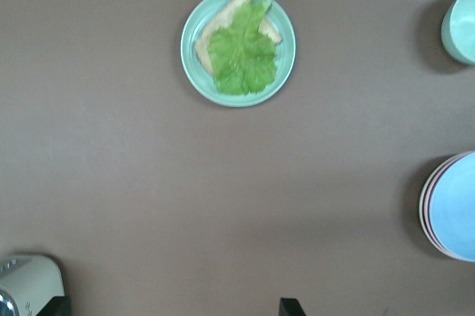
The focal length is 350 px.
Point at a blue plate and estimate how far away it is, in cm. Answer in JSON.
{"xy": [462, 206], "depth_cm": 62.1}
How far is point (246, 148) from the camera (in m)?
0.64
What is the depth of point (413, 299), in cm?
66.2
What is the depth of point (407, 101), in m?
0.63
